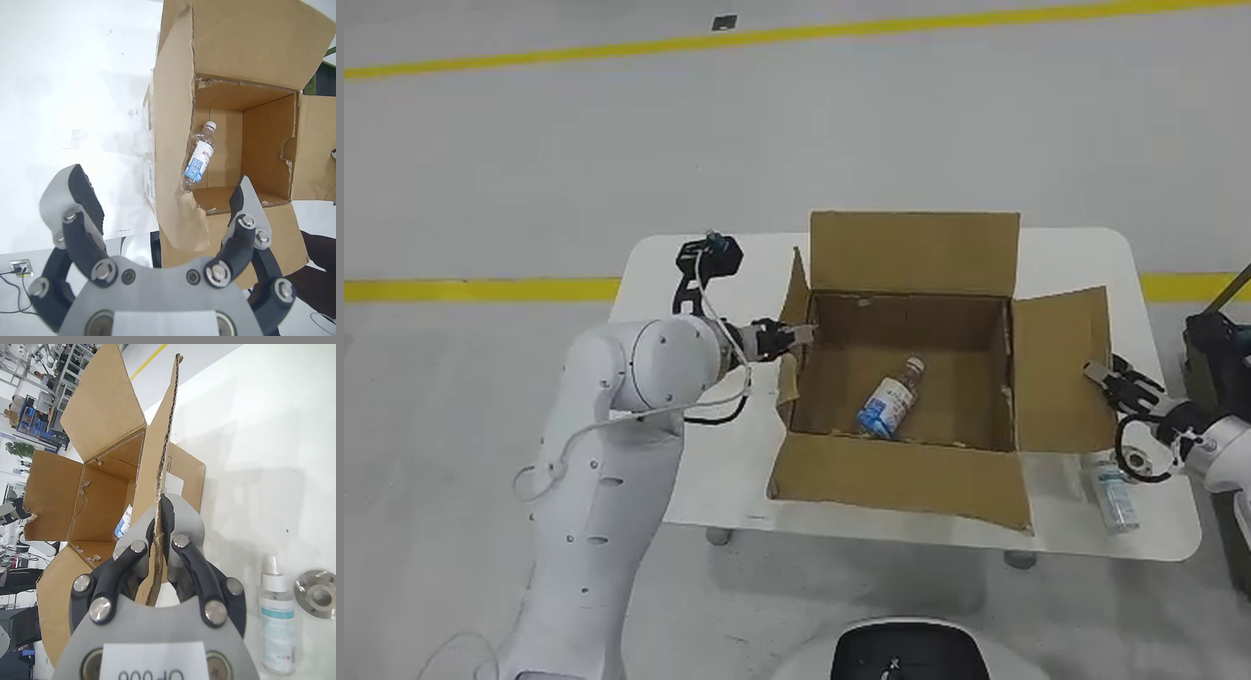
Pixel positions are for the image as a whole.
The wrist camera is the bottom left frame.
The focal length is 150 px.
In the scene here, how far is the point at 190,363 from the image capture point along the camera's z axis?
49.95 inches

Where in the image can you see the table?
(297, 535)

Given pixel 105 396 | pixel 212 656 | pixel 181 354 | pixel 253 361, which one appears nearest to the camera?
pixel 212 656

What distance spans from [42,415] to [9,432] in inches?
49.44

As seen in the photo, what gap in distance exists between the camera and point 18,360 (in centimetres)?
333.6

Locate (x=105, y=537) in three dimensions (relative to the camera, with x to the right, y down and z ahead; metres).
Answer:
(-0.199, 0.082, 0.472)

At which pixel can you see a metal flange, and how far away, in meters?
(321,594), 0.165 meters

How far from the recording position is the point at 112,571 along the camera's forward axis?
72mm

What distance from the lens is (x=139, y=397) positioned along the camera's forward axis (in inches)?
72.02

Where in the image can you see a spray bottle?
(275, 611)

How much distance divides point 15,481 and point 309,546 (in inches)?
290.22

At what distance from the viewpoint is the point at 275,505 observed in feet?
0.73

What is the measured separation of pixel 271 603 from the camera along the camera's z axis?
0.18 meters

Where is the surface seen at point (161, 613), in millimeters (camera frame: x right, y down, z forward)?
(-3, 38, 58)

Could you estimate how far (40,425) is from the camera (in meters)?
4.16

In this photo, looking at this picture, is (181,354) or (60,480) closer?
(60,480)

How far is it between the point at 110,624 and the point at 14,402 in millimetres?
6722

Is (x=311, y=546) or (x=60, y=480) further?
(x=60, y=480)

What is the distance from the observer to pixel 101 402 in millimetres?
239

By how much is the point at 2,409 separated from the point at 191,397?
6736mm
